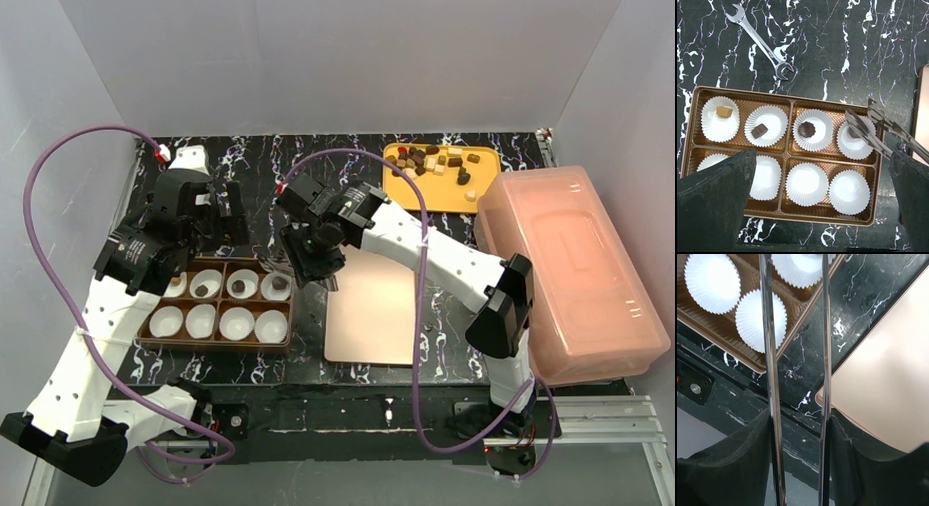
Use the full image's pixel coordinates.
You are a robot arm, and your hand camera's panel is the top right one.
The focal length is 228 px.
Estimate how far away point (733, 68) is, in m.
0.42
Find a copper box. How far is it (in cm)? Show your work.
Pixel: (873, 205)
Edge pixels: (684, 146), (880, 169)
Span in the image = sqrt((880 - 684)^2 + (169 - 146)^2) = 197 px
Actual span: about 32.4 cm
Distance from the camera = focal length * actual span / span in the image = 228 * 32.4 / 197 = 37.5 cm
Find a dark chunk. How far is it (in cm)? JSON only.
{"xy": [852, 132], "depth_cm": 40.3}
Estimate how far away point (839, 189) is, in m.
0.40
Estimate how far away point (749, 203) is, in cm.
38.6
